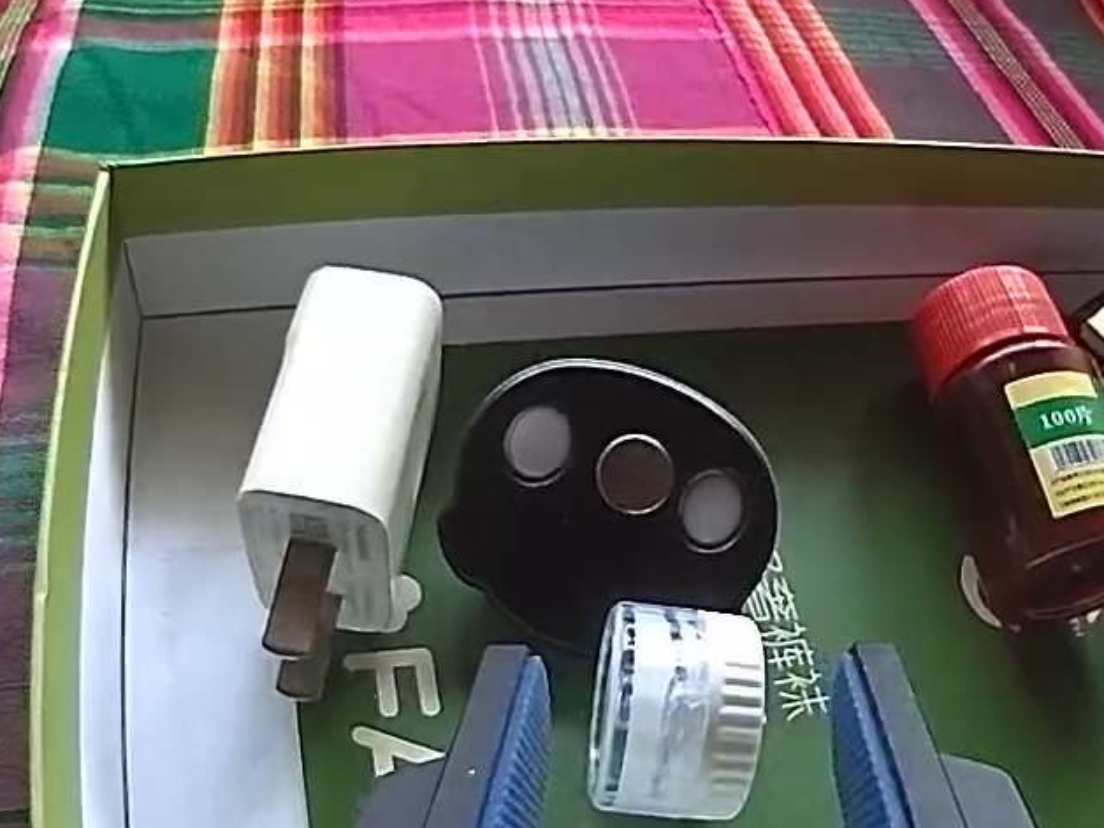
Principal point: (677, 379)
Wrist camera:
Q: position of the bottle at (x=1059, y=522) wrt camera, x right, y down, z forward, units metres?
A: (0.057, 0.019, 0.154)
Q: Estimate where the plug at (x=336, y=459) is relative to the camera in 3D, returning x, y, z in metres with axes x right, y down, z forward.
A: (-0.042, 0.008, 0.128)
